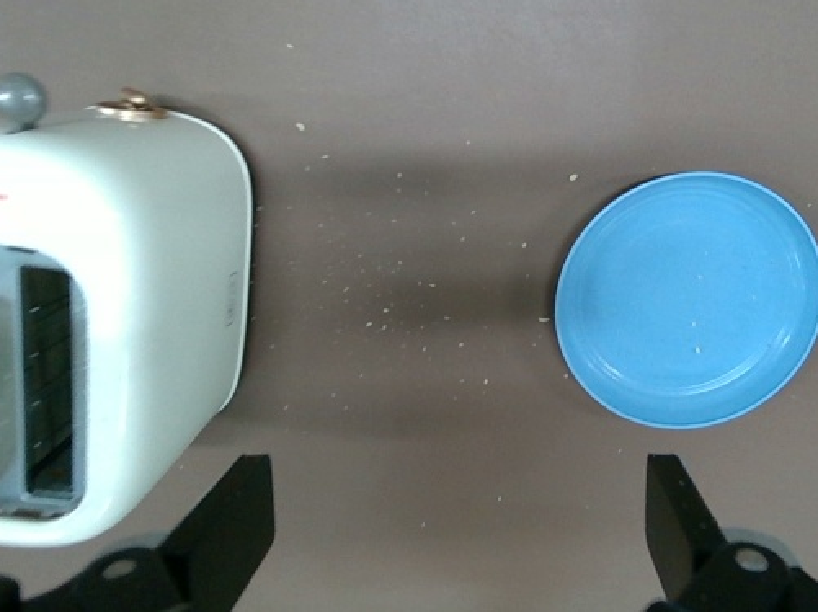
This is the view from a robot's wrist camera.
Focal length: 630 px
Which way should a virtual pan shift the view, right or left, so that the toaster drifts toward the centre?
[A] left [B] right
[A]
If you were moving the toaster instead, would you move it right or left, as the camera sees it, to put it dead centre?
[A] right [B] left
[A]
